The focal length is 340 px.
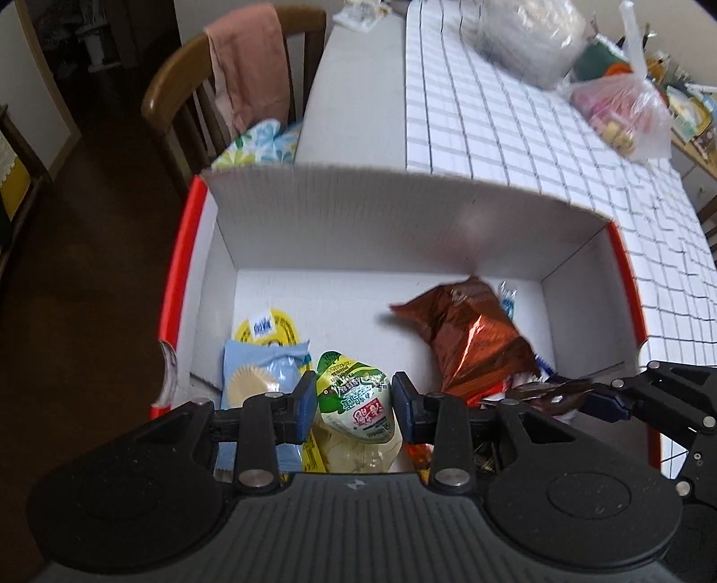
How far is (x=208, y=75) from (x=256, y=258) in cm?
42.1

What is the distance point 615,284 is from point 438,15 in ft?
2.121

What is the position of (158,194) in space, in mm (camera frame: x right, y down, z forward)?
(-789, -419, 1140)

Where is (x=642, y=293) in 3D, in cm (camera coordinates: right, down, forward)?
(36.2, -0.7, 30.5)

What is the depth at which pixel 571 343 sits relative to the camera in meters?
0.236

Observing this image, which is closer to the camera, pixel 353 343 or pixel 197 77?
pixel 353 343

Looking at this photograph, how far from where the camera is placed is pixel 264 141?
577 mm

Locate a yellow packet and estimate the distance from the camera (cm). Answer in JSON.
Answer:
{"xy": [265, 327], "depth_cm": 22.7}

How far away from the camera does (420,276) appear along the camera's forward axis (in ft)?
0.887

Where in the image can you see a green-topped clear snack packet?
(356, 403)

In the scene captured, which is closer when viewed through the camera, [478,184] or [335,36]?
[478,184]

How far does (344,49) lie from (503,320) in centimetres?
47.2

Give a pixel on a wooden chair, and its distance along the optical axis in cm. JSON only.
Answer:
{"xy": [177, 82], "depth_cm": 36.0}

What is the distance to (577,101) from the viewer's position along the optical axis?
0.423 metres

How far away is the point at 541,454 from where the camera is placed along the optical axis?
0.061 meters

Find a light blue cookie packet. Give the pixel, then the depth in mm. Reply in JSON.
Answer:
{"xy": [255, 372], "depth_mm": 190}

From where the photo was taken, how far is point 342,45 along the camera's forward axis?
0.423m

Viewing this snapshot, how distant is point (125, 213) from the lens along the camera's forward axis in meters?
1.091

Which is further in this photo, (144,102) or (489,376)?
(144,102)

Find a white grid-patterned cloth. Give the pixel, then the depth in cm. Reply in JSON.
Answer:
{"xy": [537, 134], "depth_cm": 38.8}

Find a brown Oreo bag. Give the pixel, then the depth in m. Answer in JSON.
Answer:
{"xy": [474, 337], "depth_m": 0.192}

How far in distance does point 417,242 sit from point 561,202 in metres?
0.106

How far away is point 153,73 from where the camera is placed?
4.938 feet
